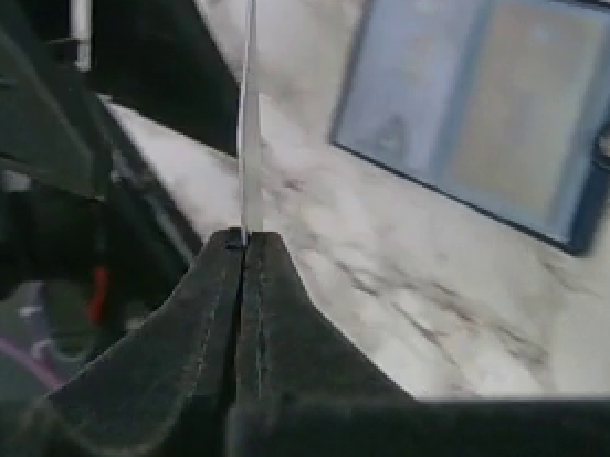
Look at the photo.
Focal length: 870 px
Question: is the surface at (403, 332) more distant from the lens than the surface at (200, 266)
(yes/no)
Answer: Yes.

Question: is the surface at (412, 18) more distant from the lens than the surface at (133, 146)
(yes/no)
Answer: No.

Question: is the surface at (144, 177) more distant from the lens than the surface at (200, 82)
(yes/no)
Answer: Yes.

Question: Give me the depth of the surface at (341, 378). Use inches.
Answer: 3.3 inches.

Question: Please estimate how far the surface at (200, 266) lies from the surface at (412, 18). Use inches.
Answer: 12.5 inches.

